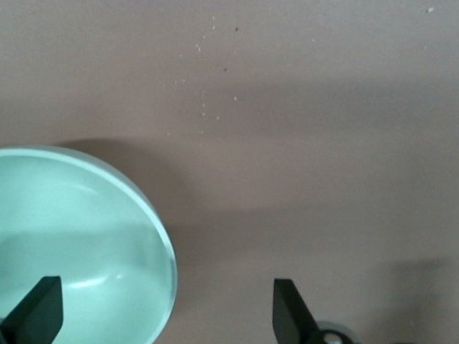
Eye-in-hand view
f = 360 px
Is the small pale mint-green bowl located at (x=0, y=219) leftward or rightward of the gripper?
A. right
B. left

B.

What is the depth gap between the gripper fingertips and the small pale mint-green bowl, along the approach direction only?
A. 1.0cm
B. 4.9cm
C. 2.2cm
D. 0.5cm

B.

